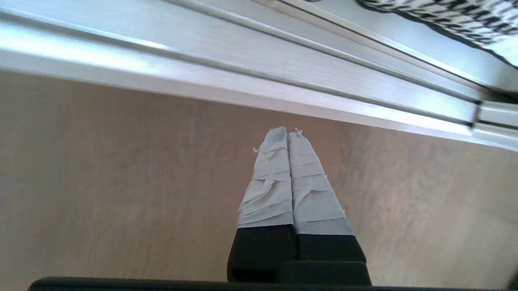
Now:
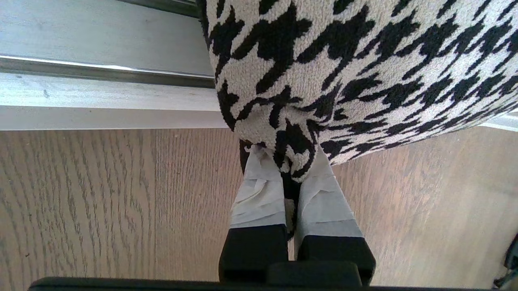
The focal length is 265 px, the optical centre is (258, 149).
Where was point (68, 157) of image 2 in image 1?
[139, 117]
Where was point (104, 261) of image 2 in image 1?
[150, 202]
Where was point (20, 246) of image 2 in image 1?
[99, 177]
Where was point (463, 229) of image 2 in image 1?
[461, 247]
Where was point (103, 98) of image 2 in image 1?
[178, 74]
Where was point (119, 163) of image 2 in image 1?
[172, 128]
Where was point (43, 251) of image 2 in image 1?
[112, 185]
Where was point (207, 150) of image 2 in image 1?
[236, 128]
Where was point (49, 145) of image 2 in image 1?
[129, 106]
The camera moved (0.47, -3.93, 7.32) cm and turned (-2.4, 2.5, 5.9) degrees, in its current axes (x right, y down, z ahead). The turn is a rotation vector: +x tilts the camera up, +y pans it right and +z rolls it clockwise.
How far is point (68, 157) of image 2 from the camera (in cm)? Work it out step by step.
Same point in image 1: (139, 117)
Lens distortion: small
Corrected for the turn = (139, 117) rotated by (2.4, -2.5, -5.9) degrees = (121, 118)
Disparity in x = 121 - 68 = 53 px
Pixels from centre = 121 - 258 = -137 px
Depth = (focal length * move right - pixels from centre * move ahead) / disparity = (265 * 0.47 - (-137) * 7.32) / 53 = (124.55 - (-1002.84)) / 53 = 1127.39 / 53 = 21.3 cm
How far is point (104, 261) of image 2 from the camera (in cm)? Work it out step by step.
Same point in image 1: (150, 202)
Lens distortion: small
Corrected for the turn = (150, 202) rotated by (2.4, -2.5, -5.9) degrees = (143, 203)
Disparity in y = 203 - 261 = -58 px
Pixels from centre = 203 - 149 = 54 px
Depth = (focal length * move down - pixels from centre * move ahead) / disparity = (265 * (-3.93) - 54 * 7.32) / (-58) = (-1041.45 - 395.28) / (-58) = -1436.73 / (-58) = 24.8 cm
